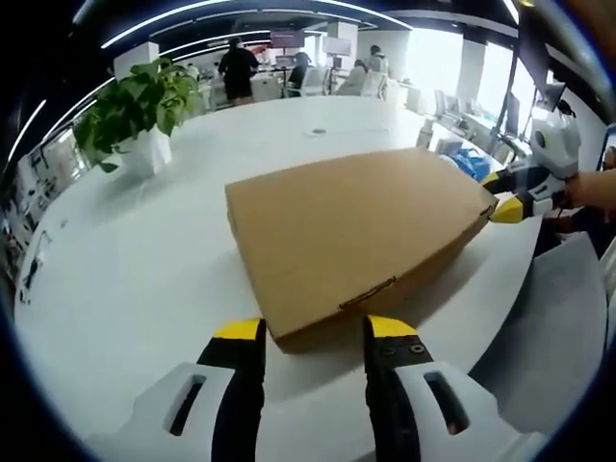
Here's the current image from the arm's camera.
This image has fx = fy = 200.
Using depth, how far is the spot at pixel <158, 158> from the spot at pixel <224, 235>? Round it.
~35 cm
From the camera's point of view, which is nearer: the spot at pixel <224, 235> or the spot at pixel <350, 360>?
The spot at pixel <350, 360>, I think.
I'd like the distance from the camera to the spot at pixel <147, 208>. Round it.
Roughly 30 cm from the viewpoint.
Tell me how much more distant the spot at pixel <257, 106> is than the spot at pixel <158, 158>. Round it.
43 cm.
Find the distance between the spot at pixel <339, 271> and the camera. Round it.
Roughly 11 cm.
